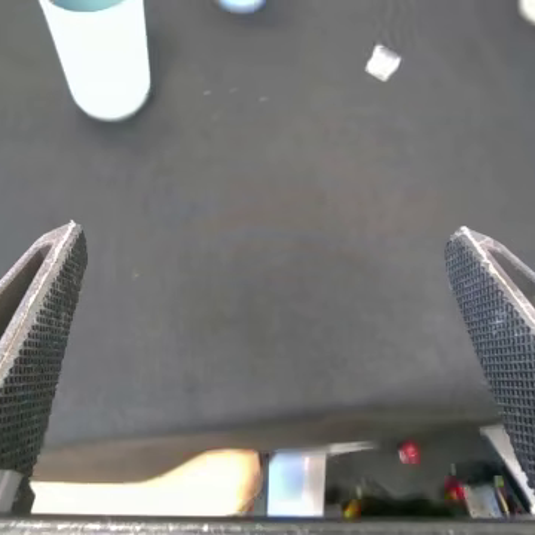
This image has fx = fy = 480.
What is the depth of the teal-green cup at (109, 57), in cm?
35.3
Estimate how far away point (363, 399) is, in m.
0.304
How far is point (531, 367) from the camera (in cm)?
8.7
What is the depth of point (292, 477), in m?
0.288
